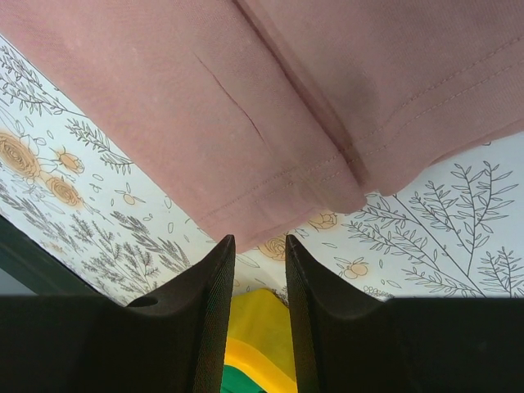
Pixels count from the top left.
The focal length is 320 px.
1. Would a 3 cm advance of the TCP along its approach vector fall short of the pink cloth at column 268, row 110? Return a boolean.
true
